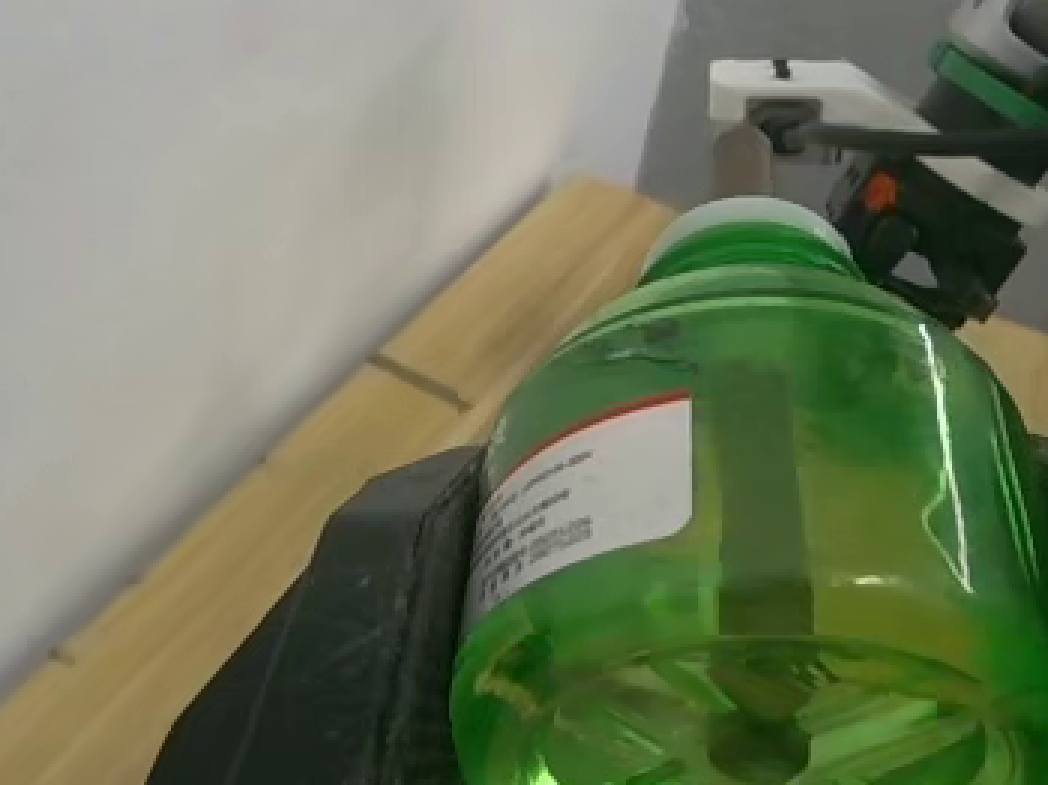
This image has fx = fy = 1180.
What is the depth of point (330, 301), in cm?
40.2
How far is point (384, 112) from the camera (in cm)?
38.7
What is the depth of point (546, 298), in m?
0.49
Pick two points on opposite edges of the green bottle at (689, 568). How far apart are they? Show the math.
Physical span ≈ 3.8 cm
Edge pixels: (464, 624), (1034, 483)
Span in the image = √((1034 - 464)² + (624 - 483)²) = 587 px
